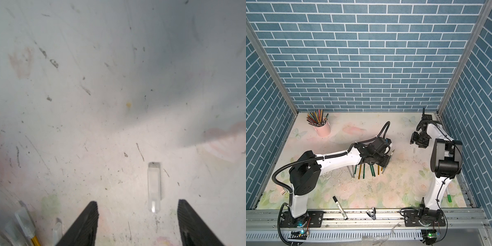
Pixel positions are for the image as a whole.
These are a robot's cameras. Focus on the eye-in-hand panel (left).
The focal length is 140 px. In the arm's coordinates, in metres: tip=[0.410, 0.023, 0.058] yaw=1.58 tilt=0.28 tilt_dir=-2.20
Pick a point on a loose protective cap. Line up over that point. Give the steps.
Loose protective cap: at (154, 187)
Going straight down, the gripper lands at: (145, 167)
Gap right in the image ≈ 0.010 m
Gap up in the image ≈ -0.021 m
Image right, in the arm's axes = (cos(yaw), sin(yaw)) = (cos(1.58), sin(1.58)) = (-0.009, 1.000)
Image up, in the arm's axes = (-sin(yaw), cos(yaw)) = (-1.000, -0.009)
Move = gap right · image right + gap up · image up = 0.010 · (-0.009, 1.000) + (-0.021) · (-1.000, -0.009) = (0.021, 0.010) m
New position = tip + move = (0.410, 0.023) + (0.021, 0.010) = (0.431, 0.033) m
Length of the move = √(0.021² + 0.010²) = 0.023 m
Already lined up (within 0.02 m)? 0.023 ≥ 0.02, so no
